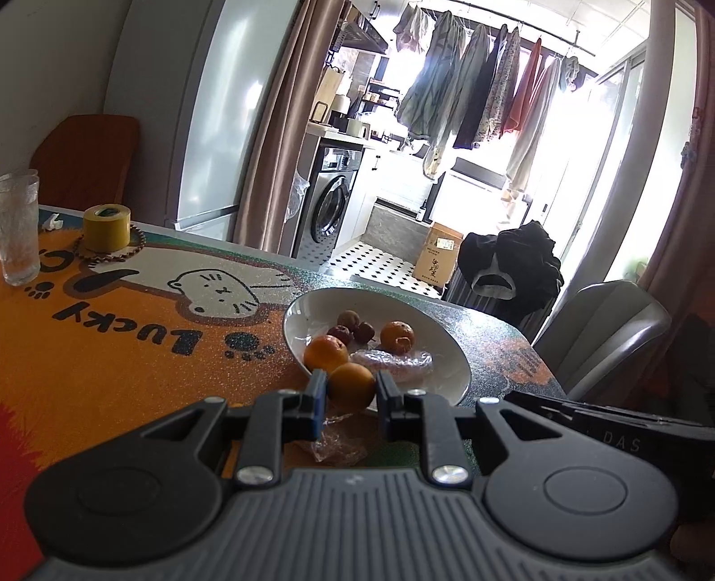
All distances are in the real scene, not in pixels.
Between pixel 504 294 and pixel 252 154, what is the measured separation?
1064 mm

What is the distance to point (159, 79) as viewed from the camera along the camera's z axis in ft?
2.371

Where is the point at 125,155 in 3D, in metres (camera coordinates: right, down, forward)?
(-0.683, -0.406, 0.752)

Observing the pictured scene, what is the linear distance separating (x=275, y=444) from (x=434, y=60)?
2276 millimetres

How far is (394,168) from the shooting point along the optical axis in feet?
8.969

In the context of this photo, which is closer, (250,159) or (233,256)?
(233,256)

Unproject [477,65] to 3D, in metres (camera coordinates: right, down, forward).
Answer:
(0.761, -1.415, 1.646)

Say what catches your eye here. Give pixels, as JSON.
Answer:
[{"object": "bead bracelet", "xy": [133, 251]}]

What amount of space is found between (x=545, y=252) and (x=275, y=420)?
1315mm

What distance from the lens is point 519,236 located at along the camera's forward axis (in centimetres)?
119.9

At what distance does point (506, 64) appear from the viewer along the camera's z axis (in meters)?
1.540

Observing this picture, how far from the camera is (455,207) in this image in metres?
2.686

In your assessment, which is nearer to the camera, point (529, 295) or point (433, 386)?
point (433, 386)

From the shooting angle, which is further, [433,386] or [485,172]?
[485,172]

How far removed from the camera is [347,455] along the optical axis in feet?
0.734

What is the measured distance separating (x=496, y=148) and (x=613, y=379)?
1.964 metres

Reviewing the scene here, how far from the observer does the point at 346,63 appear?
230.2 cm

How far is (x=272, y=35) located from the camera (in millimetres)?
846
